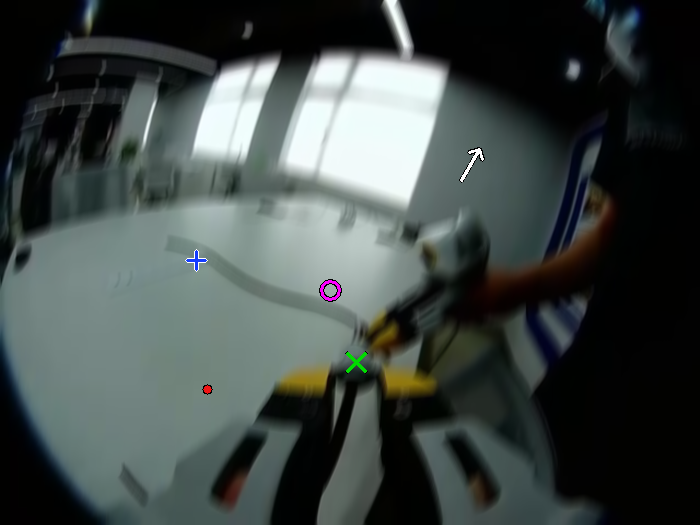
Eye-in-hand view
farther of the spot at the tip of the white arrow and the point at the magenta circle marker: the spot at the tip of the white arrow
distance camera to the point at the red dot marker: 0.235 metres
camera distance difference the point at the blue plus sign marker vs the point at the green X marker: 0.404 metres
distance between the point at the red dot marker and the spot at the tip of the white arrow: 2.642 metres
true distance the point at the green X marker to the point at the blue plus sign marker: 0.587 metres
